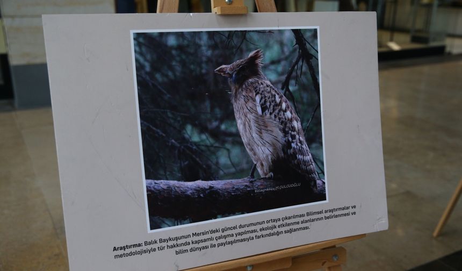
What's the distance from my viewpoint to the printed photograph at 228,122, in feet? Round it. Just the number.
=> 4
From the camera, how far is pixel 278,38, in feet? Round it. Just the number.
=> 4
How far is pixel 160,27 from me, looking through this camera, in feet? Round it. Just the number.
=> 4
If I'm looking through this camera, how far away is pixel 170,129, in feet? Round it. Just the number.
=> 4
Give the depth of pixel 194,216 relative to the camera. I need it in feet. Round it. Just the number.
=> 4
